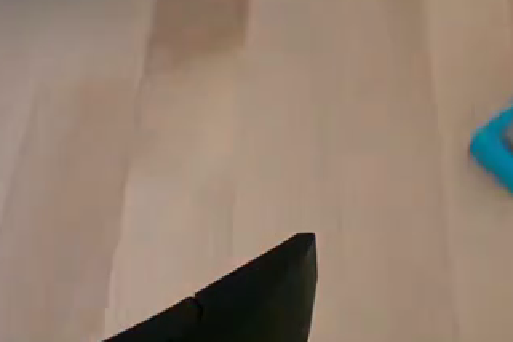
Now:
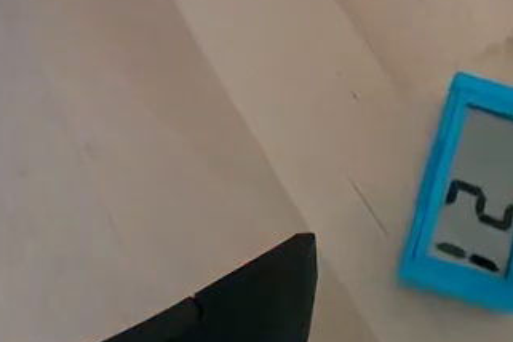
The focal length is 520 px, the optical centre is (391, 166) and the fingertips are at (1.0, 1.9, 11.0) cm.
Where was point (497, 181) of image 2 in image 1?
out of view
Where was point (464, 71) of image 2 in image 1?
out of view
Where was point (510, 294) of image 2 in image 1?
out of view
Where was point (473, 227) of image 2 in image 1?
out of view
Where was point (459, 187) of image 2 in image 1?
out of view
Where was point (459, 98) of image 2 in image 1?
out of view
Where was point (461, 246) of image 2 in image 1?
out of view
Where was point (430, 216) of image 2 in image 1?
[505, 121]
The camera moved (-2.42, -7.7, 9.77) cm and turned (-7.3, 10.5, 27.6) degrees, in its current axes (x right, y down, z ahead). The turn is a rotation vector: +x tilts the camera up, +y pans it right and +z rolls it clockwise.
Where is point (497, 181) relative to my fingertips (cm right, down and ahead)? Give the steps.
Same point in image 1: out of view, so can't triangulate
Estimated depth: about 15.1 cm
Right of the camera = (x - centre x) * depth / focal length = (497 - 391) * 15.1 / 520 = 3.1 cm
Down from the camera = (y - centre y) * depth / focal length = (181 - 166) * 15.1 / 520 = 0.4 cm
From the fingertips = (right, down, depth) - fingertips = (3.1, 0.4, 15.1) - (1.0, 1.9, 11.0) = (2.1, -1.5, 4.1) cm
If I closed now, would that point be between the fingertips? no
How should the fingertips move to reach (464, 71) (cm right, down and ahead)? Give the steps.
Same point in image 1: out of view, so can't triangulate
Estimated depth: about 17.8 cm
Right of the camera = (x - centre x) * depth / focal length = (464 - 391) * 17.8 / 520 = 2.5 cm
Down from the camera = (y - centre y) * depth / focal length = (71 - 166) * 17.8 / 520 = -3.3 cm
From the fingertips = (right, down, depth) - fingertips = (2.5, -3.3, 17.8) - (1.0, 1.9, 11.0) = (1.5, -5.2, 6.8) cm
If I closed now, would that point be between the fingertips? no
